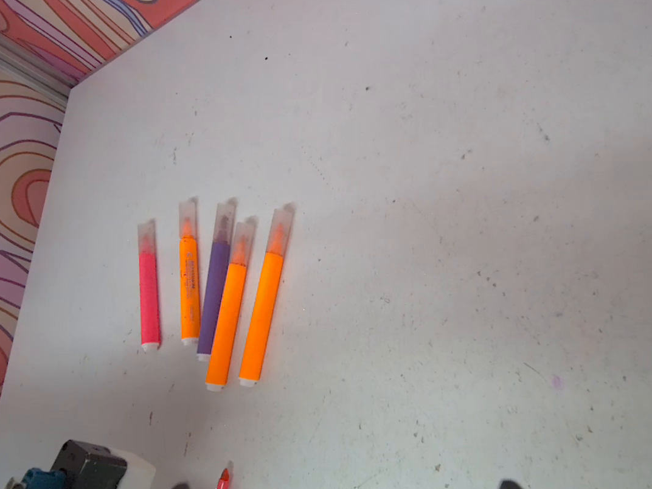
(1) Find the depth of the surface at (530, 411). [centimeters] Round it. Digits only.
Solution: 21
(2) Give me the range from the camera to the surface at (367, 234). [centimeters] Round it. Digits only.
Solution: 30
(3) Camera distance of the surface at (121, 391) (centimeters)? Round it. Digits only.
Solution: 40
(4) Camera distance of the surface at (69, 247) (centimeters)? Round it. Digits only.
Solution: 55
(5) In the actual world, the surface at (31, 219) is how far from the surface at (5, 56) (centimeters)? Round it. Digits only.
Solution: 24
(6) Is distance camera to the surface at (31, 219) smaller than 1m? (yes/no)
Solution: yes
